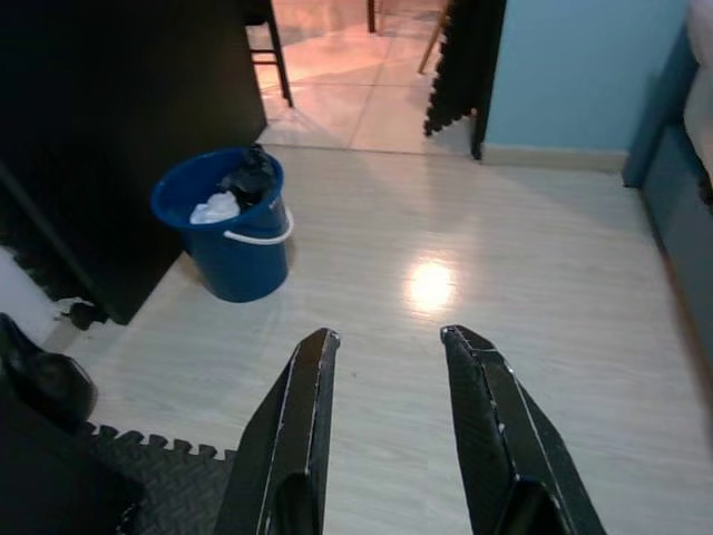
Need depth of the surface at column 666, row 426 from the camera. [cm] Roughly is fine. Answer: Depth: 85 centimeters.
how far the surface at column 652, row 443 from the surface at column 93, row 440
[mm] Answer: They're about 1059 millimeters apart.
